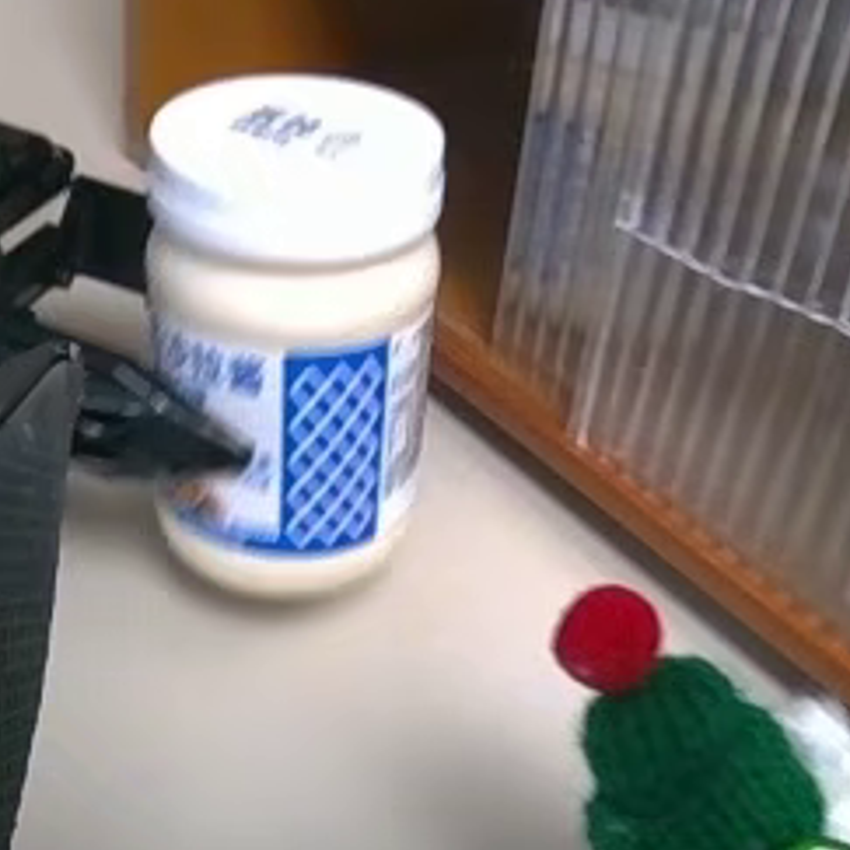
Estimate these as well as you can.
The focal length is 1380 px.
Give the depth of the squat white plastic bottle relative to the camera. A rough figure will do. 25 cm
Does the squat white plastic bottle have a width larger than 2.4 cm? Answer yes or no. yes
Please tell me how long the squat white plastic bottle is. A rough figure will do. 11 cm
